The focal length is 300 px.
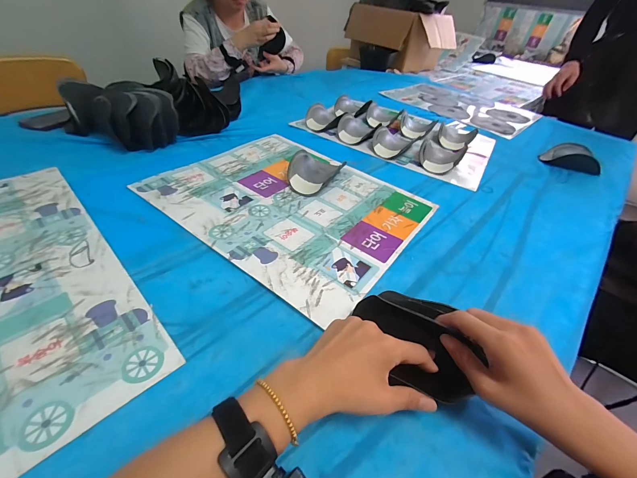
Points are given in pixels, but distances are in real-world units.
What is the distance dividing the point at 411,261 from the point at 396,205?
0.539 ft

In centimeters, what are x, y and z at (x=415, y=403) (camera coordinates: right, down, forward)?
(9.2, 15.5, 28.0)

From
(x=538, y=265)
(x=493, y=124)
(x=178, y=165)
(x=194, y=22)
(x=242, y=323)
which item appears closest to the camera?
(x=242, y=323)

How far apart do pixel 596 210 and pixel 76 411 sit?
97.0 cm

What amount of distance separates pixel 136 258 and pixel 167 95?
463 millimetres

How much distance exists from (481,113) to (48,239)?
54.71 inches

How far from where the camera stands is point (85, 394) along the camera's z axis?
0.29 meters

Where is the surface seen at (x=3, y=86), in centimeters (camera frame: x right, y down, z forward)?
(-109.7, -52.9, 102.7)

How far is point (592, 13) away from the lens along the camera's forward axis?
1.44 m

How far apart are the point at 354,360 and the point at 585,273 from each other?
0.48 metres

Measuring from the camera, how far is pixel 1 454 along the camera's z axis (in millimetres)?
255

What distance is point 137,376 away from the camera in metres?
0.31

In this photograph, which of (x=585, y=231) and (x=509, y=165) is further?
(x=509, y=165)

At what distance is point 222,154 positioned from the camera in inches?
27.58

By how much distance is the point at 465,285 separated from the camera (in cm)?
45.1

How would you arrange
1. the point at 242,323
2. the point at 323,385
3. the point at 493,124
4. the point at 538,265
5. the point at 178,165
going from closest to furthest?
the point at 323,385
the point at 242,323
the point at 538,265
the point at 178,165
the point at 493,124

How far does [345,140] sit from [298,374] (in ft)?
2.27

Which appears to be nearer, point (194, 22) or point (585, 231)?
point (585, 231)

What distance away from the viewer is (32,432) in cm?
26.7

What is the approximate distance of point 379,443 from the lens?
0.924ft

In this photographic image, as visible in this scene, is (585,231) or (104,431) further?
(585,231)

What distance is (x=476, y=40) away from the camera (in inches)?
78.89

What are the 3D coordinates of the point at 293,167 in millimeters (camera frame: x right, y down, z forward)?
(-52, -148, 613)
